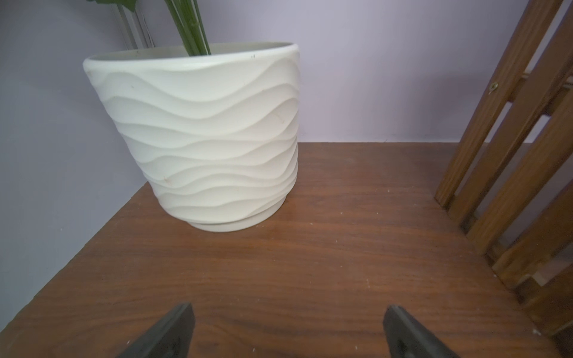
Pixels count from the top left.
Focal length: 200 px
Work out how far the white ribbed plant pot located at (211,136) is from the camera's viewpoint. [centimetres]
It's roughly 17.8 cm from the lens.

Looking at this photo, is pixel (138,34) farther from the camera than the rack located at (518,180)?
Yes.

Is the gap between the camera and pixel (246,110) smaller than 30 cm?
Yes.

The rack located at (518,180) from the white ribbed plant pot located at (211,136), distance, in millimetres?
Somewhere around 283 mm.

